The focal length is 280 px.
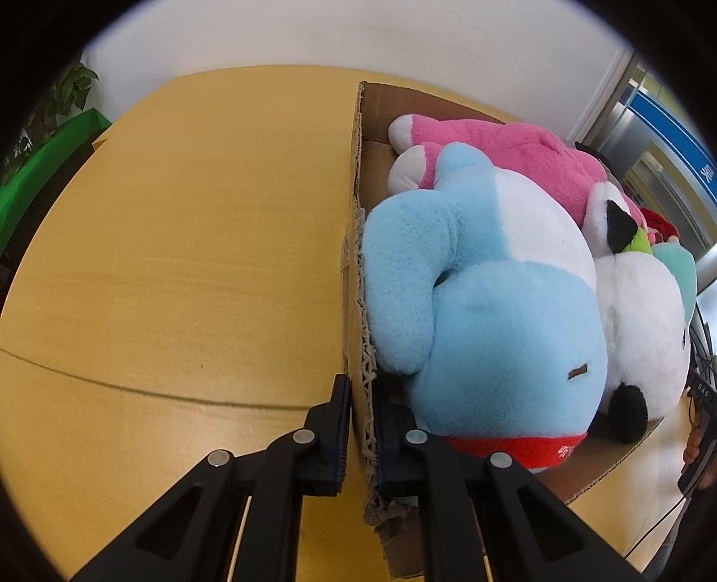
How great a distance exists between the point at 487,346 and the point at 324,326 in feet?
0.40

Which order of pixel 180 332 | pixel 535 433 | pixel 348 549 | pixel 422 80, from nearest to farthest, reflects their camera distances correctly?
pixel 535 433 → pixel 348 549 → pixel 180 332 → pixel 422 80

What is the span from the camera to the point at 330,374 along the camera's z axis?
179mm

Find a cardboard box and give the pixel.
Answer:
(357, 287)

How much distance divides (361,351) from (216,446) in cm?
12.3

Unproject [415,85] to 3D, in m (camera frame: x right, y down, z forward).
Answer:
(0.142, -0.569, 0.509)

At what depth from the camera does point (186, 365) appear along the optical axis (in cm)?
15.9

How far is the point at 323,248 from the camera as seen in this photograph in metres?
0.22

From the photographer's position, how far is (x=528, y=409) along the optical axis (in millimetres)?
86

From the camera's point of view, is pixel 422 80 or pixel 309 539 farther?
pixel 422 80

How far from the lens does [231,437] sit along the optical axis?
147 millimetres

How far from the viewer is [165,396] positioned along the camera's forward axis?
0.481 feet

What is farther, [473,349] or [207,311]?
[207,311]

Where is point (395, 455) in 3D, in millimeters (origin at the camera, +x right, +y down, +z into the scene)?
(11, 42, 72)

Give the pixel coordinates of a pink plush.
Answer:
[493, 143]

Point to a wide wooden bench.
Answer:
(179,251)

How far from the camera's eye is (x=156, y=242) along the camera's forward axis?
195 mm

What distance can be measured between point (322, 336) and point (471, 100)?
0.77 metres

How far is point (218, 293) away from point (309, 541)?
7.19 inches

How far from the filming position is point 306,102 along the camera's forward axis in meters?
0.36

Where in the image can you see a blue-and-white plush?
(489, 314)
